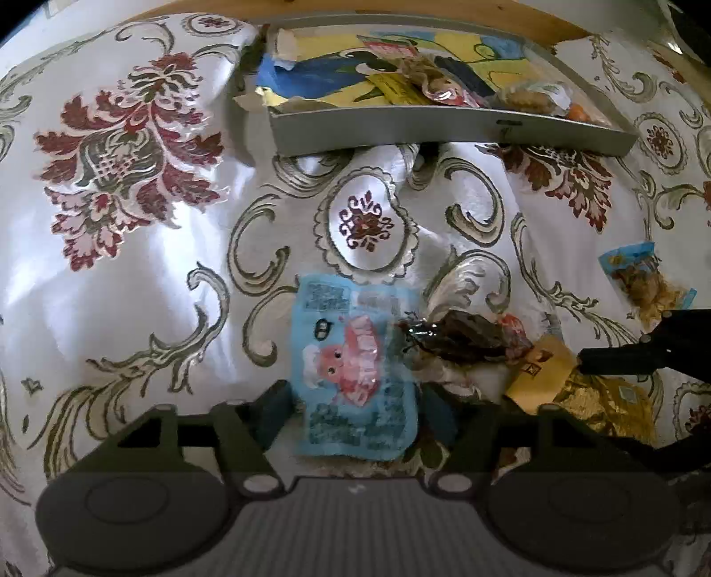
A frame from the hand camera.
Input: Can you tell if the surface at x=461, y=211 is closer to the camera than the gold foil packet at x=578, y=390?
Output: no
Input: please estimate depth for the dark brown snack at x=461, y=339
Measure in cm. Just the number.
Output: 16.5
Input: is the grey tray at x=445, y=130 closer than 10 cm to the camera
Output: no
Input: Measure the pink pig at x=355, y=363 to the floral cloth at x=133, y=221, straight line. Measure in cm. Just the number.
Output: 15.3
Input: Checking: how far is the surface at x=485, y=250 from my camera right now in cm? Just the number.
Output: 18.5
Input: What's the distance to the floral cloth at x=133, y=221 from the camera position in cm? Just the number.
Output: 15.7
Input: Tell me which of the surface at x=535, y=166 and the pink pig at x=355, y=363 is more distant from the lens.
Output: surface at x=535, y=166
